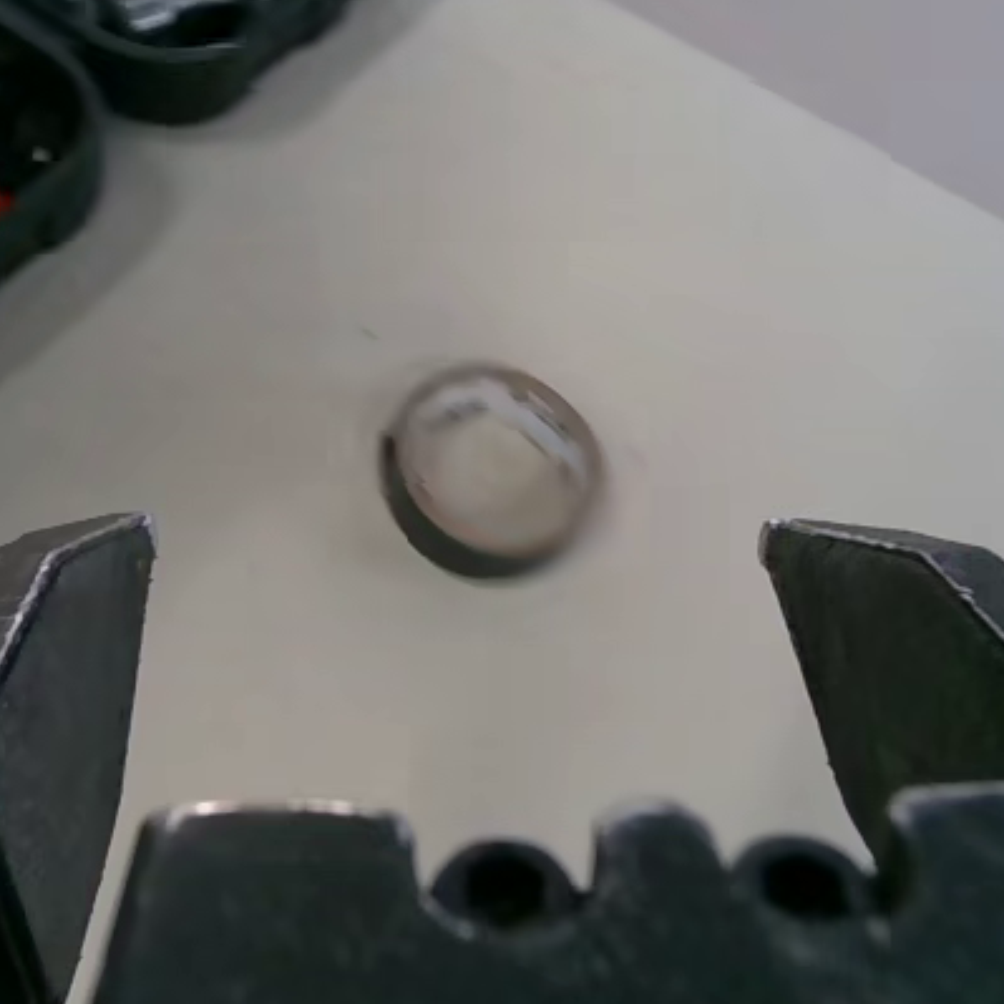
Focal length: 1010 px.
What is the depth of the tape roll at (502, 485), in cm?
25.7
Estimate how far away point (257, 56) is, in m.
0.29
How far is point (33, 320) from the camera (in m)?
0.25
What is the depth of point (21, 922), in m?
0.06
